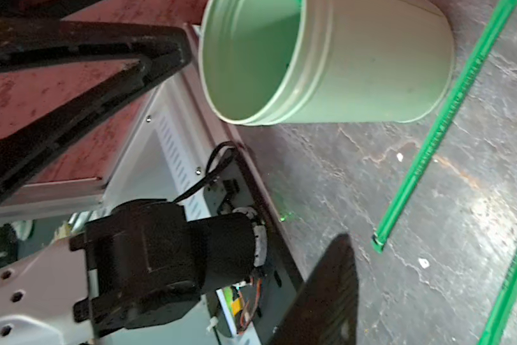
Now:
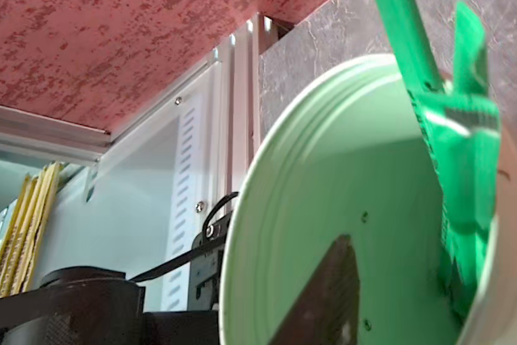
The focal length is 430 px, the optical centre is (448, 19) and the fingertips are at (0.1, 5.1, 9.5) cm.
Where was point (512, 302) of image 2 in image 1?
[326, 14]
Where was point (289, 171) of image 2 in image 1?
[225, 42]
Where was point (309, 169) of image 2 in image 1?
[239, 42]
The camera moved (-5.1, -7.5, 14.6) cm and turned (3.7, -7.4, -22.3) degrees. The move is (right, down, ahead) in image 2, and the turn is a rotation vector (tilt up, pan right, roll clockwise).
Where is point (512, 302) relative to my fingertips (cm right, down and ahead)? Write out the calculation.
In image 1: (326, 14)
Lens distortion: small
Without the rotation = (326, 14) rotated by (-3.7, 7.4, 22.3) degrees = (388, 7)
Shift in y = 7 - 302 = -295 px
Pixels from centre = 7 - 19 = -12 px
Depth = (focal length * move down - pixels from centre * move ahead) / shift = (430 * (-7.5) - (-12) * 14.6) / (-295) = (-3225 - (-175.2)) / (-295) = -3049.8 / (-295) = 10.3 cm
Right of the camera ≈ 1.5 cm
Down from the camera ≈ 6.3 cm
From the fingertips = (right, down, depth) - fingertips = (1.5, 6.3, 10.3) - (0.1, 5.1, 9.5) = (1.4, 1.2, 0.8) cm
Between the fingers? maybe
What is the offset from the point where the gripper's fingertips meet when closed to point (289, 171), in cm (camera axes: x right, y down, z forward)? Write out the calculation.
In image 1: (225, 42)
Lens distortion: small
Without the rotation = (225, 42) rotated by (-3.7, 7.4, 22.3) degrees = (293, -4)
Shift in y = -4 - 171 = -175 px
Pixels from centre = -4 - 19 = -23 px
Depth = (focal length * move down - pixels from centre * move ahead) / shift = (430 * (-7.5) - (-23) * 14.6) / (-175) = (-3225 - (-335.8)) / (-175) = -2889.2 / (-175) = 16.5 cm
Right of the camera ≈ -6.1 cm
Down from the camera ≈ 5.5 cm
From the fingertips = (right, down, depth) - fingertips = (-6.1, 5.5, 16.5) - (0.1, 5.1, 9.5) = (-6.2, 0.4, 7.0) cm
Between the fingers? no
